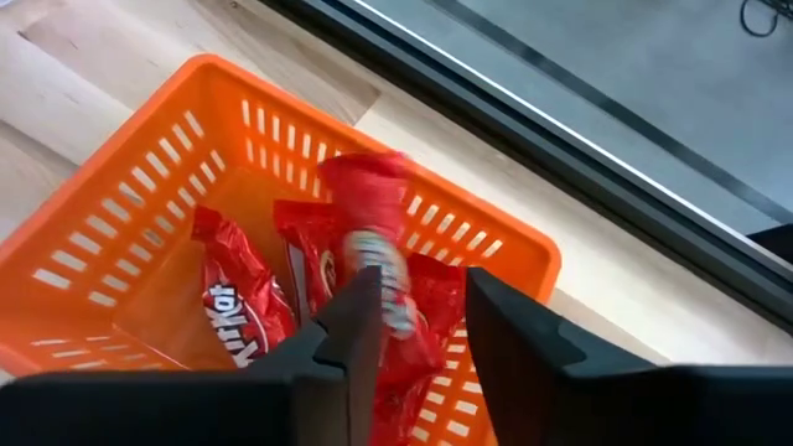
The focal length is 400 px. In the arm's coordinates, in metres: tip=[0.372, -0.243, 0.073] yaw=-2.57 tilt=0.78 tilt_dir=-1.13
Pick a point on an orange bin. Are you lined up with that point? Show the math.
Orange bin: at (150, 211)
Going straight down, the gripper lands at: (411, 313)
Gap right in the picture ≈ -0.099 m
Gap up in the picture ≈ 0.036 m
Picture right, in the arm's axes = (cos(yaw), sin(yaw)) = (cos(-2.57), sin(-2.57)) = (-0.841, -0.541)
Picture up, in the arm's axes = (-sin(yaw), cos(yaw)) = (0.541, -0.841)
Move = gap right × picture right + gap up × picture up = -0.099 × (-0.841, -0.541) + 0.036 × (0.541, -0.841) = (0.103, 0.023) m
Goal = tip + move = (0.372, -0.243) + (0.103, 0.023) = (0.475, -0.220) m
Distance to move = √(0.103² + 0.023²) = 0.106 m
Lined up (within 0.02 m)? 0.106 ≥ 0.02, so no
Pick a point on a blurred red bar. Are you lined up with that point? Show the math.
Blurred red bar: at (373, 249)
Going straight down, the gripper lands at: (411, 313)
Gap right in the picture ≈ -0.014 m
Gap up in the picture ≈ 0.021 m
Picture right, in the arm's axes = (cos(yaw), sin(yaw)) = (cos(-2.57), sin(-2.57)) = (-0.841, -0.541)
Picture up, in the arm's axes = (-sin(yaw), cos(yaw)) = (0.541, -0.841)
Move = gap right × picture right + gap up × picture up = -0.014 × (-0.841, -0.541) + 0.021 × (0.541, -0.841) = (0.023, -0.010) m
Goal = tip + move = (0.372, -0.243) + (0.023, -0.010) = (0.395, -0.253) m
Distance to move = √(0.023² + (-0.010)²) = 0.025 m
Lined up (within 0.02 m)? 0.025 ≥ 0.02, so no
